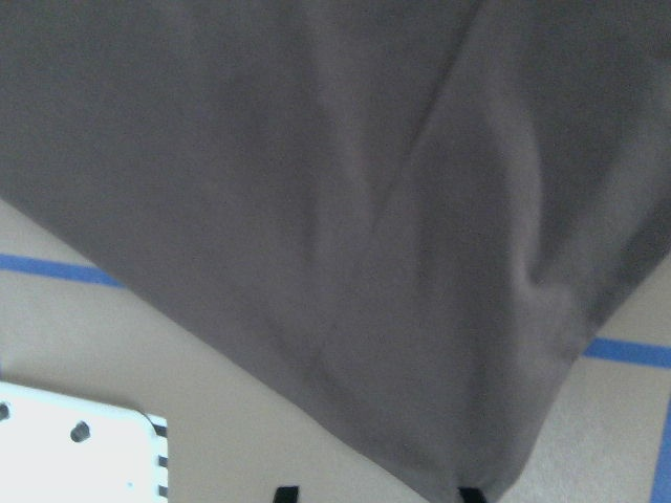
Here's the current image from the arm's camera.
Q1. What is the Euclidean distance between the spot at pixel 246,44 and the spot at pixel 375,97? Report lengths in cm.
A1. 7.1cm

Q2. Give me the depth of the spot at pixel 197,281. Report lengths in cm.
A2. 26.3cm

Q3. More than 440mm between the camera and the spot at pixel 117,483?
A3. No

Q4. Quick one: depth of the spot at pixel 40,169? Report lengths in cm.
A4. 28.1cm

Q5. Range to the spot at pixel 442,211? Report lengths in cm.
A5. 23.0cm

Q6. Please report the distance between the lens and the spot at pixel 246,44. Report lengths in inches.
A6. 9.5in

